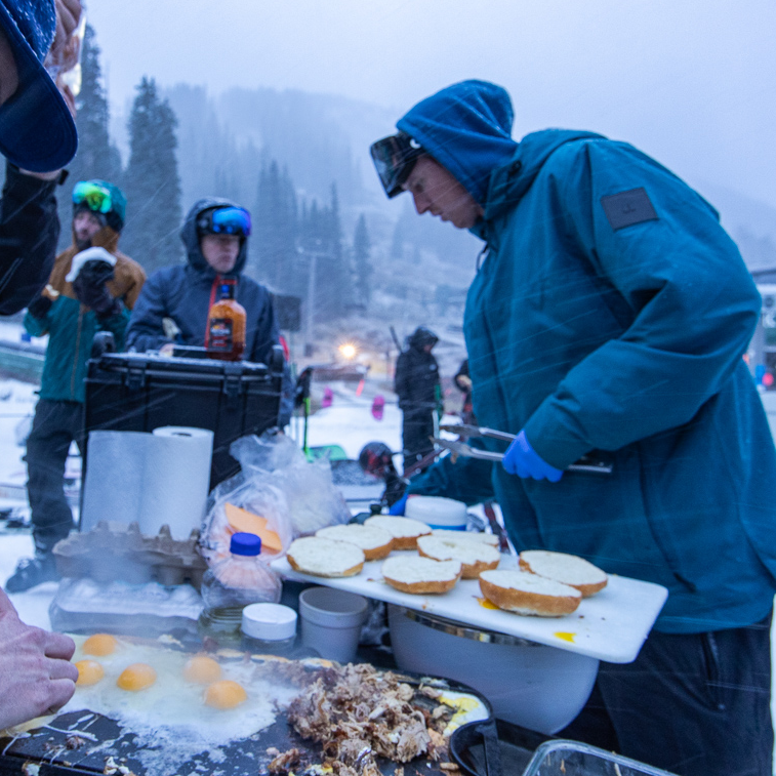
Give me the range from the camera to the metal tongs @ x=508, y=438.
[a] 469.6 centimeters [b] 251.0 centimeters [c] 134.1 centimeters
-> c
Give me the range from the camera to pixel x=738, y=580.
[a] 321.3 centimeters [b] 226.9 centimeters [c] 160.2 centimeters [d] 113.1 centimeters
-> d
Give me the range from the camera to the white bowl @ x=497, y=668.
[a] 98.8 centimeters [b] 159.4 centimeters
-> a
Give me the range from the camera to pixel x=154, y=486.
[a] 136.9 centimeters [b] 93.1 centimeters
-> a
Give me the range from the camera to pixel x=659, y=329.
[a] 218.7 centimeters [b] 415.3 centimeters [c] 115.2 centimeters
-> c
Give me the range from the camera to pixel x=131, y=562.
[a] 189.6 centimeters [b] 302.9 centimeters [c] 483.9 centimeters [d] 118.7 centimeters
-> d
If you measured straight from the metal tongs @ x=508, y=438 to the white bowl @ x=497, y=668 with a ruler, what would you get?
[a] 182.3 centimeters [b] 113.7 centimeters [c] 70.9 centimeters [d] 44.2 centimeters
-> d
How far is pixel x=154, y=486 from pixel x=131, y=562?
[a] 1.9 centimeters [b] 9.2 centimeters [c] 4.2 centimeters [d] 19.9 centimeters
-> d
